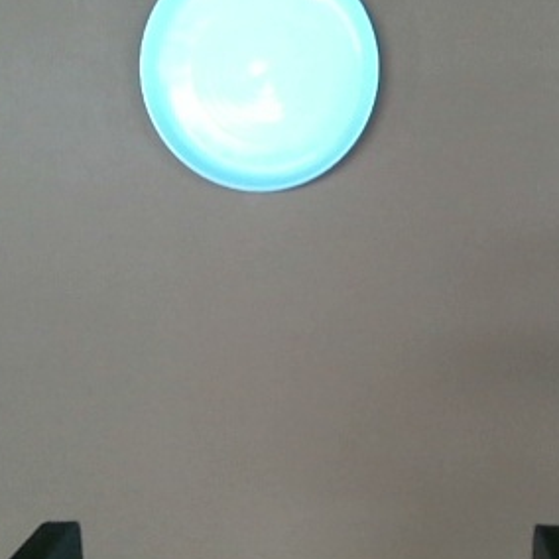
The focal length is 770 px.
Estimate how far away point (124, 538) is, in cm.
67.2
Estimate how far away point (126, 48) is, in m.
0.607
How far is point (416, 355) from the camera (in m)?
0.636
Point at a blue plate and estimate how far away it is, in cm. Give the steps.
Position in the image: (258, 56)
Edges: (140, 66), (378, 66)
Span in the image = 378 - 140 = 238 px
Real span ≈ 18.6 cm
Distance = focal length · real span / span in the image = 770 · 18.6 / 238 = 60.2 cm
